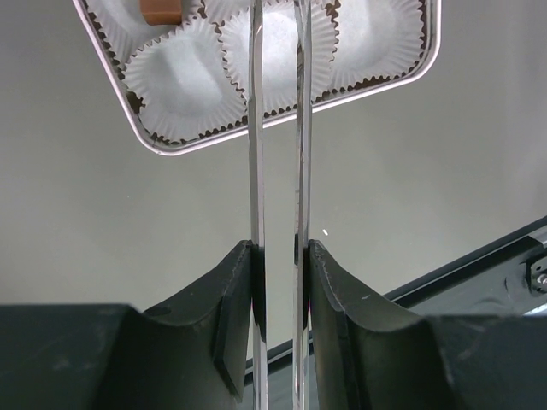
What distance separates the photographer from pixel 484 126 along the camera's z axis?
0.291 meters

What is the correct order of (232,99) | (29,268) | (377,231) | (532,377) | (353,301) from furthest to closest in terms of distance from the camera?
(377,231) → (29,268) → (232,99) → (353,301) → (532,377)

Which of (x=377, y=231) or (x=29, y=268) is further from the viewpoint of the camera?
(x=377, y=231)

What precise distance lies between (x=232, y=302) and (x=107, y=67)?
142mm

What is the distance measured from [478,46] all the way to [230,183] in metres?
0.218

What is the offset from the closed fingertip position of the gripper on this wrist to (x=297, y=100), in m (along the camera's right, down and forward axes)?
(0.011, -0.088, 0.068)

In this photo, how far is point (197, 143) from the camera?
0.640 ft

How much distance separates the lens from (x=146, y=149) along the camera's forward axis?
0.239 meters

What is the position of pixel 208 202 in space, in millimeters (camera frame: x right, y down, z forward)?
(-56, -3, 270)

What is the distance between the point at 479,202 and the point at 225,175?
25.7 cm

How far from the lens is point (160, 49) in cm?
18.3

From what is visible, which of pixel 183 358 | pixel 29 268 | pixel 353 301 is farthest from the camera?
pixel 29 268

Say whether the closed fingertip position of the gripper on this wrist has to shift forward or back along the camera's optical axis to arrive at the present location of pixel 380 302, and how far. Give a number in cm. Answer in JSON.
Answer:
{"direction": "back", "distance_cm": 6.9}

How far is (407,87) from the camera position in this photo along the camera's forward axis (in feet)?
0.844

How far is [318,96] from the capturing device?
8.25 inches

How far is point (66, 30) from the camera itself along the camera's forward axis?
19.4cm

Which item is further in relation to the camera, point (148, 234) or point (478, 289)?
point (478, 289)

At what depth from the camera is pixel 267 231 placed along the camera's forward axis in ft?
0.974

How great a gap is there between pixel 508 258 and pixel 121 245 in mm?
416

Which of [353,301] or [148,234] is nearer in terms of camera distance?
[353,301]

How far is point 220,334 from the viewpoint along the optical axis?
0.221 ft

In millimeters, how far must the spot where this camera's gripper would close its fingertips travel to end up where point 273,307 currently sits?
216

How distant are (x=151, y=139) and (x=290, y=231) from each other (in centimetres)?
15.2

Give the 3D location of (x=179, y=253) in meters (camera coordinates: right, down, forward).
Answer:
(-0.085, 0.041, 0.288)

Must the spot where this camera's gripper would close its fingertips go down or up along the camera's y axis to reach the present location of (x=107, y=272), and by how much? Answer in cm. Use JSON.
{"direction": "down", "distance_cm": 3.8}

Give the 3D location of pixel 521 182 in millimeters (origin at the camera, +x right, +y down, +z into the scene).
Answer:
(247, -24, 334)

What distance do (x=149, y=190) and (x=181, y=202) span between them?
0.026 m
